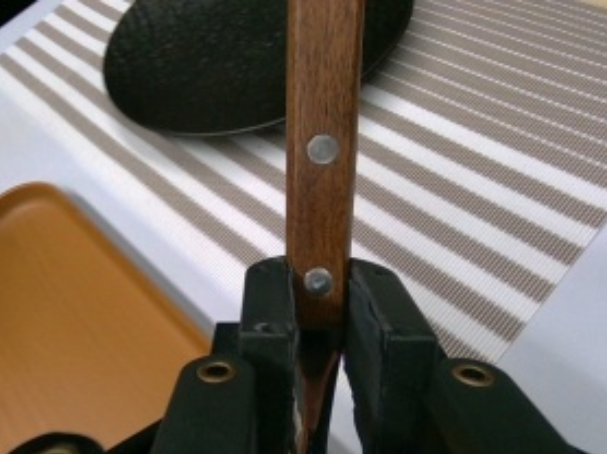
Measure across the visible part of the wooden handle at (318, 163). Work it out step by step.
Actual span ≈ 1.2 cm
Edge pixels: (287, 163), (355, 165)
Span in pixels = sqrt((355 - 287)^2 + (165 - 163)^2) = 68 px
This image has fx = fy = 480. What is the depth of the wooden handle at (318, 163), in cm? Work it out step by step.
Depth = focal length * actual span / span in pixels = 480 * 1.2 / 68 = 8.5 cm
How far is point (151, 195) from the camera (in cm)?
28.5
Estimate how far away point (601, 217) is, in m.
0.211
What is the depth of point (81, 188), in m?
0.303
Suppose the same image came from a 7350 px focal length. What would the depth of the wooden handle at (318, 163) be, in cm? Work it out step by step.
Depth = focal length * actual span / span in pixels = 7350 * 1.2 / 68 = 129.7 cm
